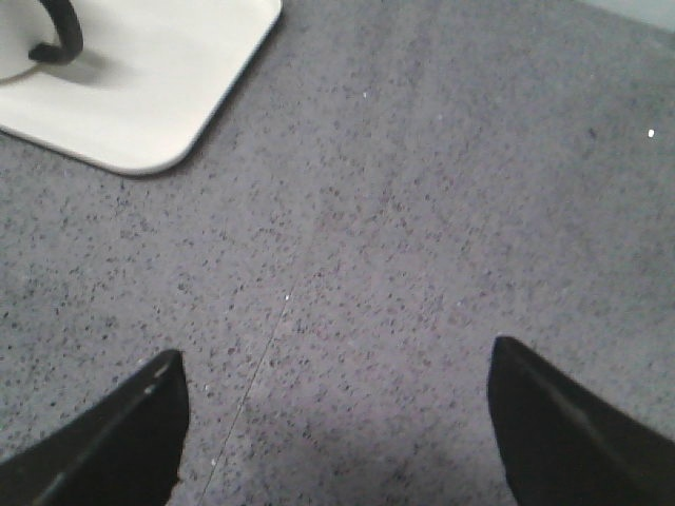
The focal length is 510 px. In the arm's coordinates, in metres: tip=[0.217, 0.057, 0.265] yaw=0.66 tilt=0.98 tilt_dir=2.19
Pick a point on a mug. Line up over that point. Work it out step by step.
Mug: at (29, 23)
Spot straight below the gripper: (325, 498)
Offset right in the image ≈ -0.181 m
Offset up in the image ≈ 0.256 m
Image right, in the arm's axes = (cos(yaw), sin(yaw)) = (cos(0.66), sin(0.66)) = (0.790, 0.613)
Image up, in the arm's axes = (-sin(yaw), cos(yaw)) = (-0.613, 0.790)
Move = offset right * image right + offset up * image up = -0.181 * (0.790, 0.613) + 0.256 * (-0.613, 0.790) = (-0.300, 0.091) m
Goal = tip + move = (0.217, 0.057) + (-0.300, 0.091) = (-0.083, 0.148) m
Length of the move = sqrt((-0.300)^2 + 0.091^2) = 0.313 m
Lined up to begin with (within 0.02 m)? 0.313 >= 0.02, so no
